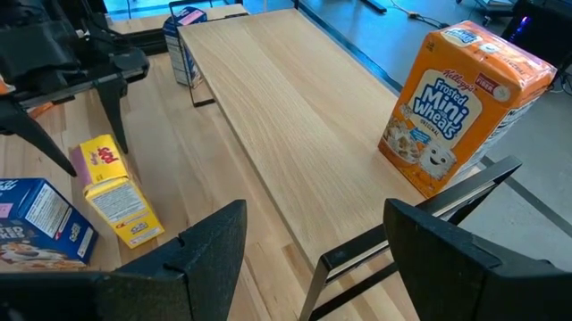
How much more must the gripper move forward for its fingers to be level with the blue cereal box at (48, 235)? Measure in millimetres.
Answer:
136 mm.
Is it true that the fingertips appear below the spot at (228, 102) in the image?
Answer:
Yes.
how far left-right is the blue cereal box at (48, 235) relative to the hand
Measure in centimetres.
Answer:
Left by 24.4 cm.
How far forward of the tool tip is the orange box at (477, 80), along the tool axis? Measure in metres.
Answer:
0.093 m.
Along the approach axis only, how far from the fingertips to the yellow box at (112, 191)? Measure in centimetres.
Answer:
15.4 cm.
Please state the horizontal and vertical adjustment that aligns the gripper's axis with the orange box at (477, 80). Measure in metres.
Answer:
Right by 0.108 m; up by 0.039 m.
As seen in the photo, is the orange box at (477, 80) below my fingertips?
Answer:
No.
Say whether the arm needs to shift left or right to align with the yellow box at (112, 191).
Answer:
Left.
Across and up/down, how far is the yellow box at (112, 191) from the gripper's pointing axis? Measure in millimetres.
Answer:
Left by 184 mm; down by 70 mm.
